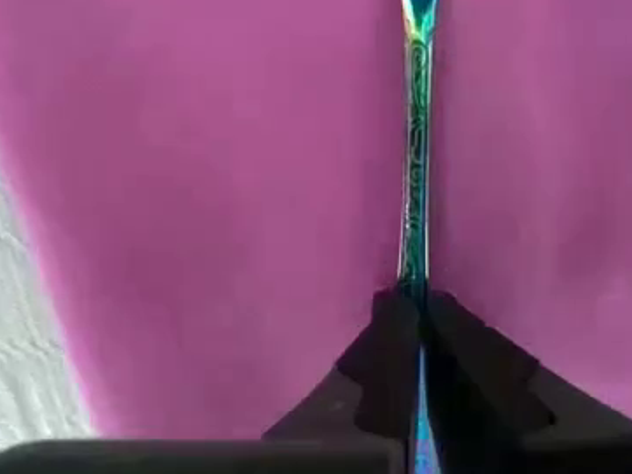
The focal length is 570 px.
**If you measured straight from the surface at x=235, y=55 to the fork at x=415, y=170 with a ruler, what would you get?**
1.5 in

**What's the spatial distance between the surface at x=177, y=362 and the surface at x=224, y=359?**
0.4 in

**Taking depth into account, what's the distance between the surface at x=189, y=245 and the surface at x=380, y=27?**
2.1 in

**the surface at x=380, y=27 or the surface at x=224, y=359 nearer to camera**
the surface at x=380, y=27

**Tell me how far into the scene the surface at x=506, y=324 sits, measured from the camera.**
4.5 in

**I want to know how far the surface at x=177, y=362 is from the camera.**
4.8 in

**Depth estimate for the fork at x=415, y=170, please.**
4.0 in

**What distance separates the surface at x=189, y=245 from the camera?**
4.4 in

